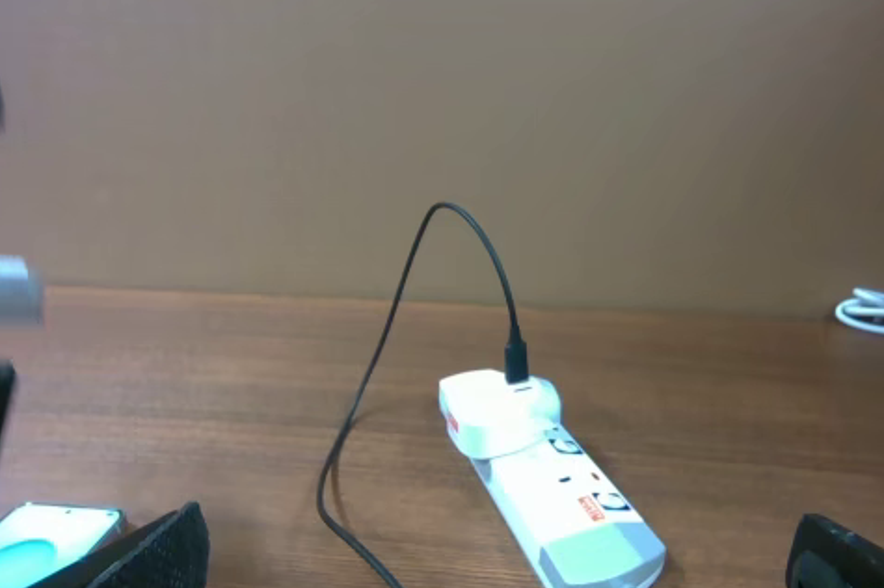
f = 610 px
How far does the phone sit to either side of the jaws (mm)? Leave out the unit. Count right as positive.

-246

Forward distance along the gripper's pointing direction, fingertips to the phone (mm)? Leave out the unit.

173

